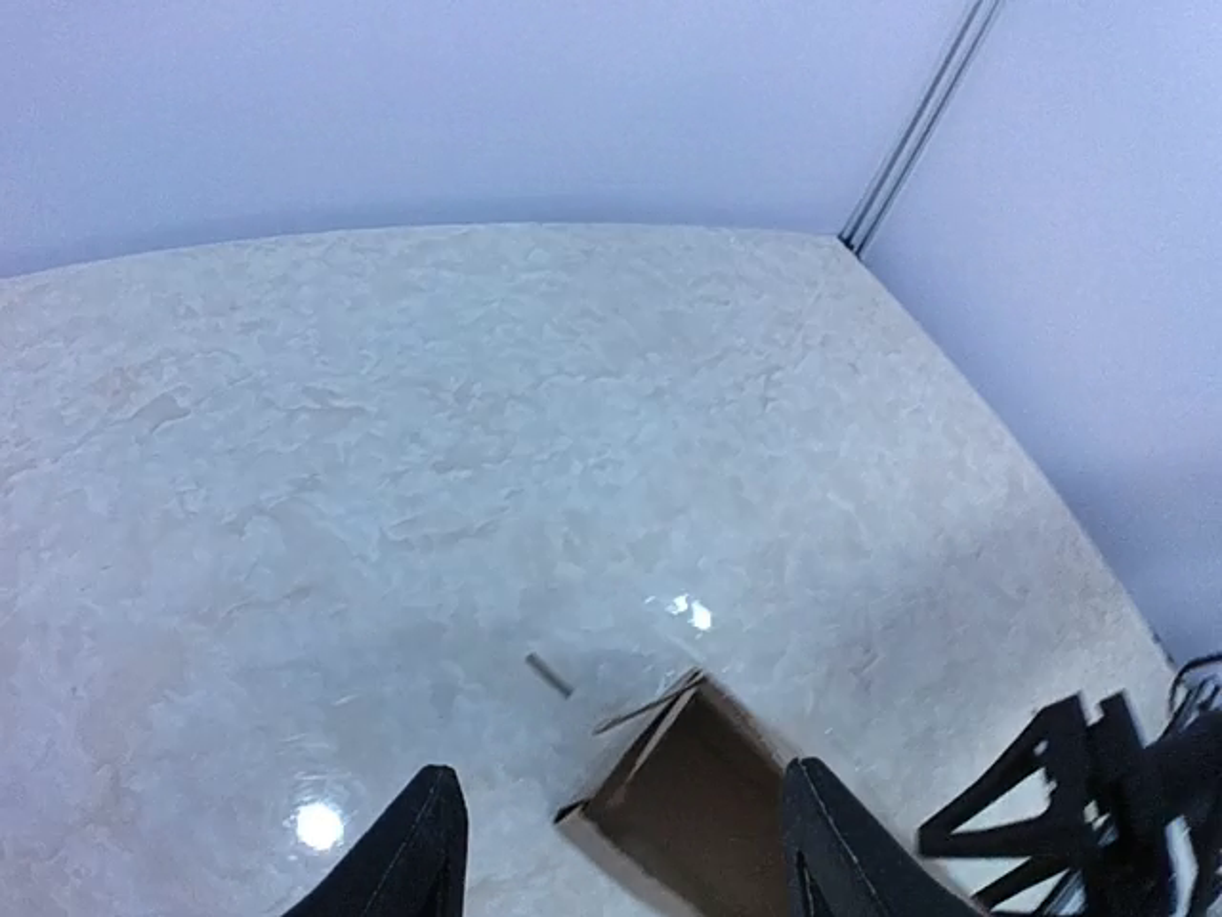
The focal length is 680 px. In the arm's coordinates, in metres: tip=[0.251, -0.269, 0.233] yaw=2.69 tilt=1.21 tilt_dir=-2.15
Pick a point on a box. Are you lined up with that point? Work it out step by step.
Box: pixel (680, 822)
Where the gripper would land if lowered straight down: (470, 898)
Gap right in the picture ≈ 0.089 m
Gap up in the picture ≈ 0.035 m
Picture right, in the arm's axes = (cos(yaw), sin(yaw)) = (cos(2.69), sin(2.69)) = (-0.900, 0.436)
Picture up, in the arm's axes = (-sin(yaw), cos(yaw)) = (-0.436, -0.900)
Move = gap right * picture right + gap up * picture up = 0.089 * (-0.900, 0.436) + 0.035 * (-0.436, -0.900) = (-0.095, 0.007) m
Target = tip + move = (0.251, -0.269) + (-0.095, 0.007) = (0.156, -0.262) m
Length of the move = sqrt((-0.095)^2 + 0.007^2) = 0.095 m
Lined up (within 0.02 m)? 0.095 >= 0.02, so no
